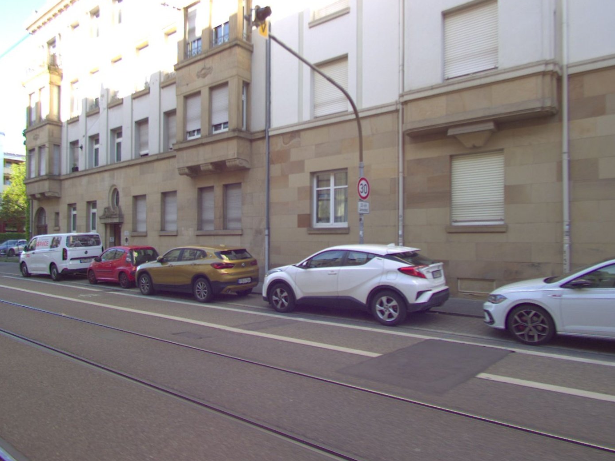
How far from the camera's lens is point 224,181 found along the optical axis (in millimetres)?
17084

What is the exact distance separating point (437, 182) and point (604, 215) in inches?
144

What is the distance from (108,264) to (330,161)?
28.4 feet

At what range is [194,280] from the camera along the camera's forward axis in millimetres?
12004

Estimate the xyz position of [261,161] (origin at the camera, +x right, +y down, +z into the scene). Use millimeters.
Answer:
(-1694, -2447, 15988)

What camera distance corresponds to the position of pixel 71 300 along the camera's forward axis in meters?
11.8

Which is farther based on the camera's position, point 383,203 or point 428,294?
point 383,203

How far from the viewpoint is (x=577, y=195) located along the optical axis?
1044cm

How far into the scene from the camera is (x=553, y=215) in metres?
10.7

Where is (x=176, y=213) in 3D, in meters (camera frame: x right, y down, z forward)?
(-5.85, -0.73, 19.27)

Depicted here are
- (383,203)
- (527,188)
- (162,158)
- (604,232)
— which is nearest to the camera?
(604,232)

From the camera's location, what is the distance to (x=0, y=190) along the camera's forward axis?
60582 mm

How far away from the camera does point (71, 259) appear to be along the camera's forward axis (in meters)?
17.3

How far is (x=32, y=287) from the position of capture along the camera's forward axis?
15.5 metres

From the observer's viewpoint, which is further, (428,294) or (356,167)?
(356,167)

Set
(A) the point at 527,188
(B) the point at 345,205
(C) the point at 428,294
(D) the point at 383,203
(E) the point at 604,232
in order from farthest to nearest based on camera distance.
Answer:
1. (B) the point at 345,205
2. (D) the point at 383,203
3. (A) the point at 527,188
4. (E) the point at 604,232
5. (C) the point at 428,294

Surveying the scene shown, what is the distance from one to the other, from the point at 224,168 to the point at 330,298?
9.12m

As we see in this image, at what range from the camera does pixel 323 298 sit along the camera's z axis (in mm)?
9690

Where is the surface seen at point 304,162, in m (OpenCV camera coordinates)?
(-0.11, -2.21, 14.85)

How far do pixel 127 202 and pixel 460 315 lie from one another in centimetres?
1703

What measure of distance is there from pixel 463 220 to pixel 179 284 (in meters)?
7.89

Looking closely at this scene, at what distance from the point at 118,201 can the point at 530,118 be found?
60.0ft

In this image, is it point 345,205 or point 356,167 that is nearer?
point 356,167
